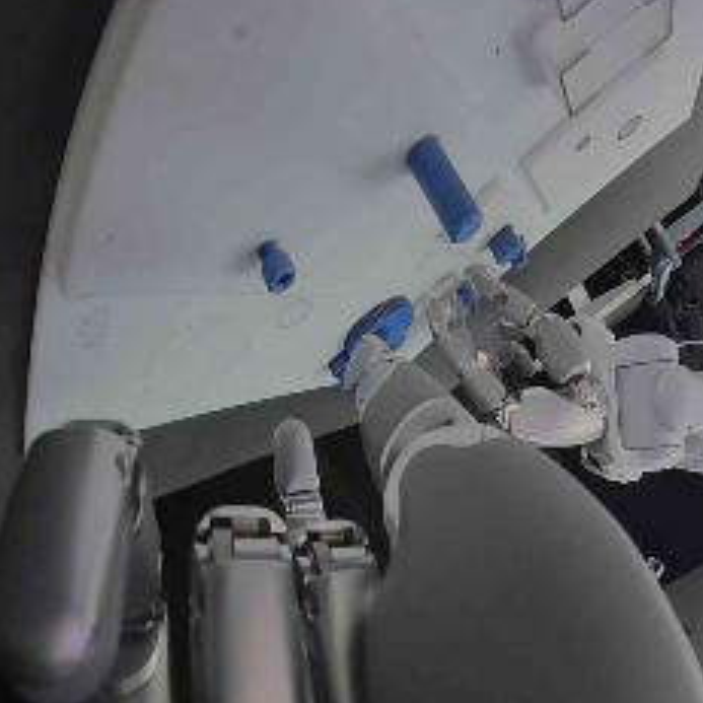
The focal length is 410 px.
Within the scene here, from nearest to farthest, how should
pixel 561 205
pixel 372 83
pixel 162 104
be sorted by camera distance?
pixel 162 104
pixel 372 83
pixel 561 205

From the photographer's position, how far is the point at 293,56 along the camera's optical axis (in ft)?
0.381

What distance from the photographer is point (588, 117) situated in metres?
0.220

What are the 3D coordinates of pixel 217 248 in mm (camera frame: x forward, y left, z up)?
(152, 50, 32)

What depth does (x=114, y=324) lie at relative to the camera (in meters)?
0.160

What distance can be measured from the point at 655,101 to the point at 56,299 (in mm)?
367

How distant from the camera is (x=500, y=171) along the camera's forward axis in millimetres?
243

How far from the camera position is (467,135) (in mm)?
200

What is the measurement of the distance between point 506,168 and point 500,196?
0.072 feet

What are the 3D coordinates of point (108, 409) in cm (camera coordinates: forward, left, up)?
(19.4, 12.6, -1.7)

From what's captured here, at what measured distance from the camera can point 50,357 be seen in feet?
0.480

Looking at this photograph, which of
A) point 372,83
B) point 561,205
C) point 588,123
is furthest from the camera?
point 561,205

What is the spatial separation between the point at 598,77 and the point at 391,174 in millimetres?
112

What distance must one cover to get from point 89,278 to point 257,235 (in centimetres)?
6.4

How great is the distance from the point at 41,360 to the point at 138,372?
0.053 metres

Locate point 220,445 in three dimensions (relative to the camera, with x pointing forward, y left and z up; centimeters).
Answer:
(35.1, 11.7, -6.3)

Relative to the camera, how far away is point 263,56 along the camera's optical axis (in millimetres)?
110

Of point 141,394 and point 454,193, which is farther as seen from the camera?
point 141,394

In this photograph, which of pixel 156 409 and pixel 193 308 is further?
pixel 156 409

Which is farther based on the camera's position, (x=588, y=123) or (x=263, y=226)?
(x=588, y=123)

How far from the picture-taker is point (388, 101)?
0.486ft

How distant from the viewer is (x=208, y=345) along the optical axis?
0.216 meters

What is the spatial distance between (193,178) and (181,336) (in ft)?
0.286
